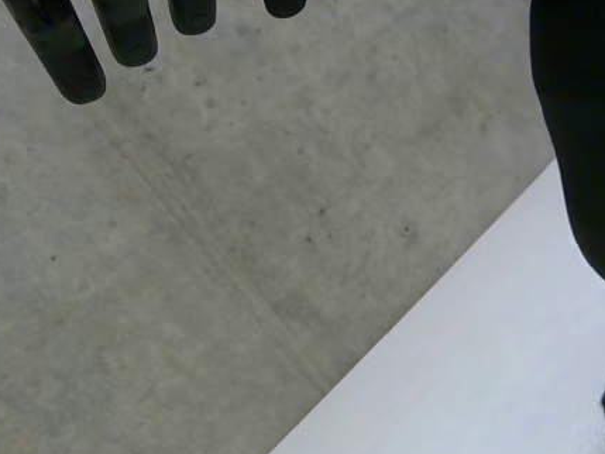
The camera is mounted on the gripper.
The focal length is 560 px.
The depth of the surface at (209, 95) is 66.0 cm.
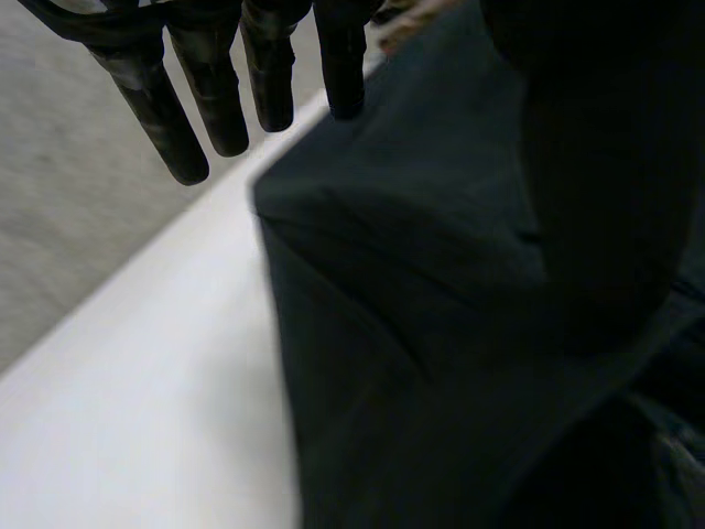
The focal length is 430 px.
The depth of the surface at (142, 466) is 22.4 cm.
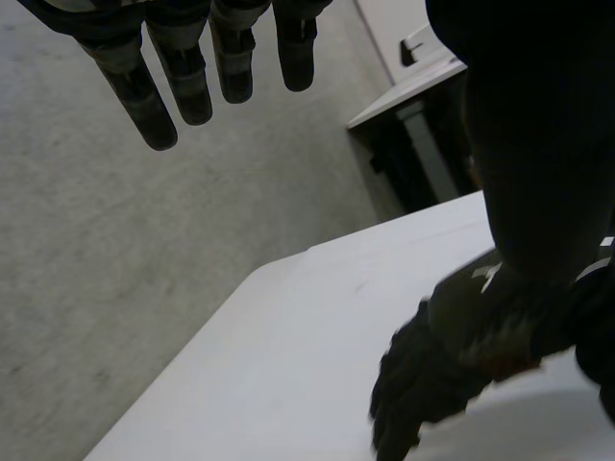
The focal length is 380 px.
The depth of the surface at (515, 370) is 18.1 cm.
